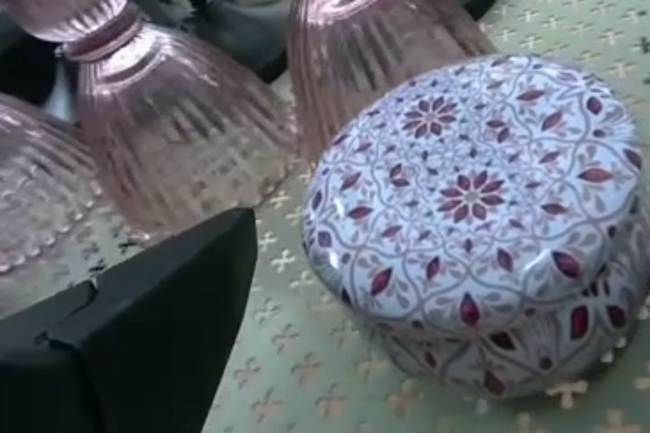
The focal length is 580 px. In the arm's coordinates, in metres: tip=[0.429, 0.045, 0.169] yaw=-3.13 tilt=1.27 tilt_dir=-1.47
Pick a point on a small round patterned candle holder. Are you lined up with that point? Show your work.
Small round patterned candle holder: at (476, 220)
Spot straight below the gripper: (459, 233)
Error right in the image ≈ 0.006 m
Error up in the image ≈ -0.016 m (measured in the arm's xy plane; from this camera angle, the point appears above the landing spot)
Image right, in the arm's axes = (cos(yaw), sin(yaw)) = (cos(-3.13), sin(-3.13)) = (-1.000, -0.012)
Image up, in the arm's axes = (-sin(yaw), cos(yaw)) = (0.012, -1.000)
Move = error right · image right + error up · image up = 0.006 · (-1.000, -0.012) + (-0.016) · (0.012, -1.000) = (-0.006, 0.016) m
Goal = tip + move = (0.429, 0.045) + (-0.006, 0.016) = (0.423, 0.061) m
Length of the move = √((-0.006)² + 0.016²) = 0.017 m
Lined up (within 0.02 m)? 0.017 < 0.02, so yes
